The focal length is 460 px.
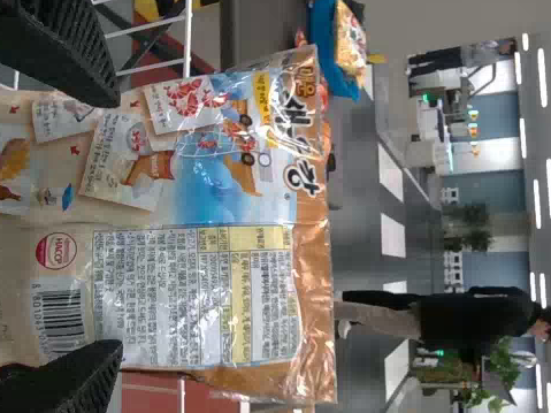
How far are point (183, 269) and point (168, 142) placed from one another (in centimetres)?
5.5

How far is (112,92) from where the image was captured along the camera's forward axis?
0.157 metres

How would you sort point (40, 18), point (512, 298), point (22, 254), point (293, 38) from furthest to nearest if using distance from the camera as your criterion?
point (512, 298)
point (293, 38)
point (22, 254)
point (40, 18)

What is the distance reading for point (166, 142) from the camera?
0.651 feet

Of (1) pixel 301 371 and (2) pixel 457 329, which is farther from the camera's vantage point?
(2) pixel 457 329

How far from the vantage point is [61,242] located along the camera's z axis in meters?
0.186

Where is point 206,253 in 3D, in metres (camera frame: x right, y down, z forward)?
(-0.029, 0.020, 0.191)

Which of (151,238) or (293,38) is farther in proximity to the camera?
(293,38)

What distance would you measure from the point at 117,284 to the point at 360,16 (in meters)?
1.420

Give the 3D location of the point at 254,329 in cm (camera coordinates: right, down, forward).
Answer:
(-0.9, 5.2, 19.1)

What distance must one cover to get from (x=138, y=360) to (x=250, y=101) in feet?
0.404

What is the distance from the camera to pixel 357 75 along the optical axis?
1370 mm

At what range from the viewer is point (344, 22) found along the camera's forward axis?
127.1 centimetres

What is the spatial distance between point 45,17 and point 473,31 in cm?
189.5

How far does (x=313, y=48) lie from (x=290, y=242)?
98mm

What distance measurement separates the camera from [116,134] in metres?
0.198

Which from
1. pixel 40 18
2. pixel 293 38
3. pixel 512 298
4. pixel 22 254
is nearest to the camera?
pixel 40 18

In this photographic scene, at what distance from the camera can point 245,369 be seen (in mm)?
193

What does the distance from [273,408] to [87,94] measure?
154mm

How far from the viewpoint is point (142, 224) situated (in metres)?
0.190

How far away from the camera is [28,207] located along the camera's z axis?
189mm

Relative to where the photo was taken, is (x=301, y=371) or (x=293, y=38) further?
(x=293, y=38)

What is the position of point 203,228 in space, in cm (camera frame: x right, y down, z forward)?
(-3.0, 0.9, 19.2)
